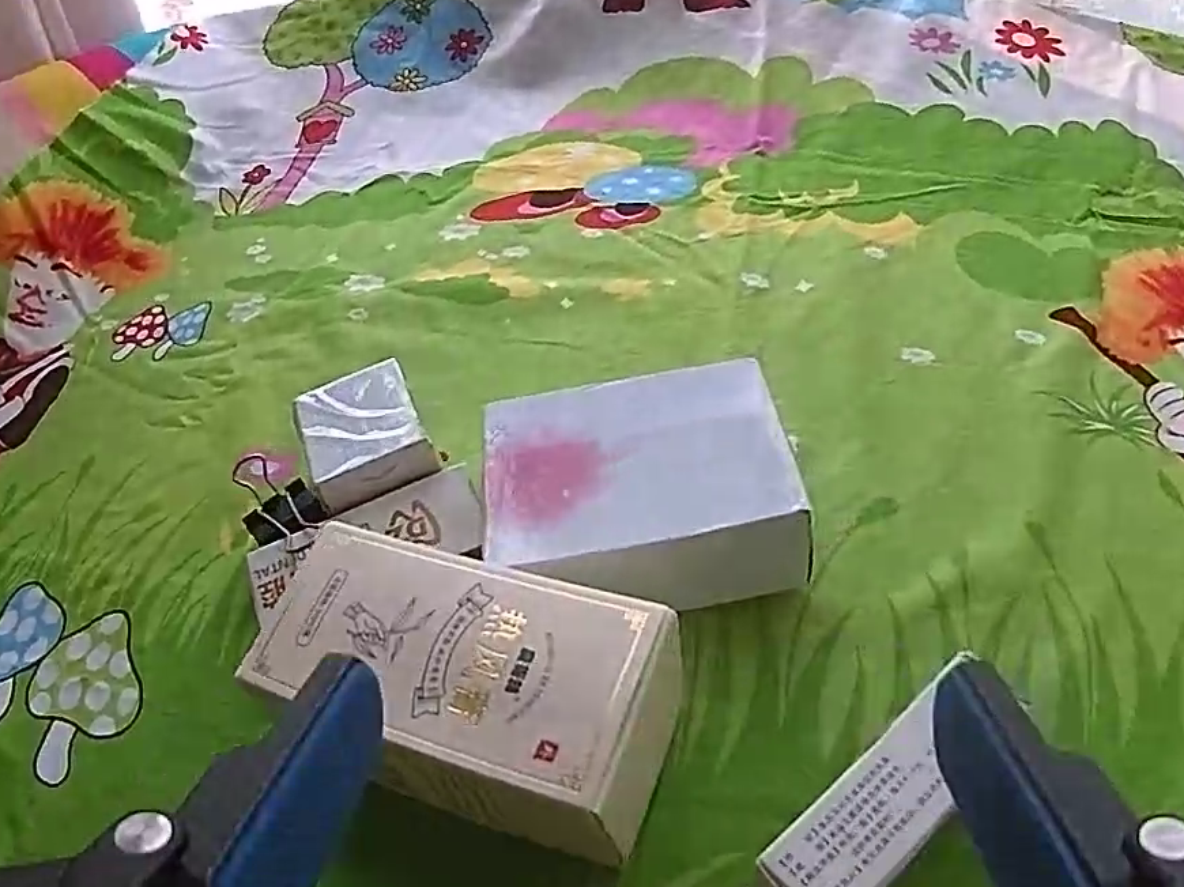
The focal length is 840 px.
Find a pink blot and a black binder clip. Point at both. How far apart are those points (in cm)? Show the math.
Pink blot: pixel (547, 480), depth ≈ 23.5 cm
Black binder clip: pixel (281, 517), depth ≈ 25.5 cm
Offset in the image plane ≈ 9.4 cm
Depth offset = 25.5 − 23.5 = 2.0 cm
Distance = √(offset in the image plane² + depth offset²) = √(9.4² + 2.0²) = 9.6 cm
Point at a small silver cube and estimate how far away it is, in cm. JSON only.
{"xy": [369, 436], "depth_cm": 25.4}
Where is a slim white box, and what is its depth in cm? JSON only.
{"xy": [859, 837], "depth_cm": 16.1}
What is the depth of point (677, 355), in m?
0.32
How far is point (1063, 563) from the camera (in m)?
0.24
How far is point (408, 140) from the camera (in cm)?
47.2
